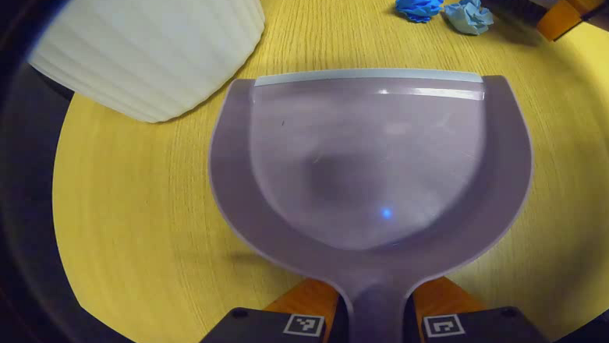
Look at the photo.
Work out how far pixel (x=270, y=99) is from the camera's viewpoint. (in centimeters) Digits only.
17.8
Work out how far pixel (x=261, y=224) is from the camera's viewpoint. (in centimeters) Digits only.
14.2
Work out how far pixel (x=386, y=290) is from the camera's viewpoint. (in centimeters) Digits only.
9.9
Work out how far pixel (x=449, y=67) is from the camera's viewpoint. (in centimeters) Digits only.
17.4
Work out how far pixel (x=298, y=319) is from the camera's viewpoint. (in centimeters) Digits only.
7.7
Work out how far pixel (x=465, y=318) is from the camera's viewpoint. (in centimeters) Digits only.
5.8
